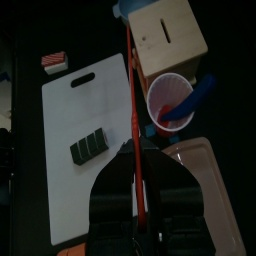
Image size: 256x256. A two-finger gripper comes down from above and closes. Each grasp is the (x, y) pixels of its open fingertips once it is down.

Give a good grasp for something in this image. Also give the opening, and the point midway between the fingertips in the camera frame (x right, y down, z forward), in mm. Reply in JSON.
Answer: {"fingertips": [[44, 72], [68, 54]], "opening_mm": 90, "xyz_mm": [-245, -165, 523]}

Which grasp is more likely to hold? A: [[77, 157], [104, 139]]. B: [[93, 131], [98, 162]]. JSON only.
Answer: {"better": "B", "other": "too_narrow"}

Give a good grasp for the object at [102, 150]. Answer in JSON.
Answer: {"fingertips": [[78, 137], [99, 163]]}

